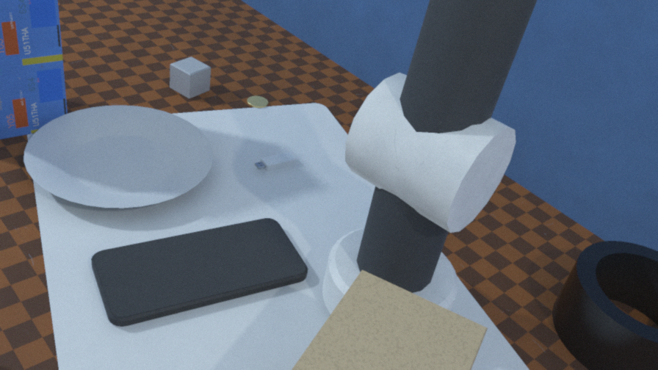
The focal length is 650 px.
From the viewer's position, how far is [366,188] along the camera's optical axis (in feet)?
1.90

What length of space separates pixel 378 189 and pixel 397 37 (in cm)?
61.8

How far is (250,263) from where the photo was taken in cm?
46.9

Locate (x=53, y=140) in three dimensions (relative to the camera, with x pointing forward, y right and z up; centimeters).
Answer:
(54.2, -22.9, 3.7)

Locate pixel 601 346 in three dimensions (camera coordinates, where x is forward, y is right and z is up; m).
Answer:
(0.437, 0.182, -0.108)

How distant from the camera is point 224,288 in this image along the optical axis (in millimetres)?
445

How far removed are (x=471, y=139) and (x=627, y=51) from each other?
0.47 meters

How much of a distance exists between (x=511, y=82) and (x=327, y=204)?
1.345 ft

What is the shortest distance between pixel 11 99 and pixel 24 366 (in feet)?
0.81

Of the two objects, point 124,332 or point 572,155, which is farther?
point 572,155

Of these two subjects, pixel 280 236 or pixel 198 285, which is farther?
pixel 280 236

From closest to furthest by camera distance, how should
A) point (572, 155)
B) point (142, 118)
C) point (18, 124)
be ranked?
point (18, 124)
point (142, 118)
point (572, 155)

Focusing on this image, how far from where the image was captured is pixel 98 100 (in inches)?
24.58

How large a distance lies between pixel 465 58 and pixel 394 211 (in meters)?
0.10

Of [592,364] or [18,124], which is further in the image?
[18,124]

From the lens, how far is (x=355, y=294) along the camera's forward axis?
35.3 centimetres

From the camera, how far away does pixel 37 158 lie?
1.695 ft

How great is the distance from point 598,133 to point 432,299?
452 mm

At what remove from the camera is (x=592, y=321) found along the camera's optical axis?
0.44 m

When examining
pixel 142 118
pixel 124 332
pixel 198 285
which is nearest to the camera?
pixel 124 332

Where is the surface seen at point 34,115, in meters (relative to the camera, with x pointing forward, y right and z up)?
(0.556, -0.250, 0.059)

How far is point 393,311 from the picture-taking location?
348mm

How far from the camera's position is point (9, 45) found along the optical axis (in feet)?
1.67
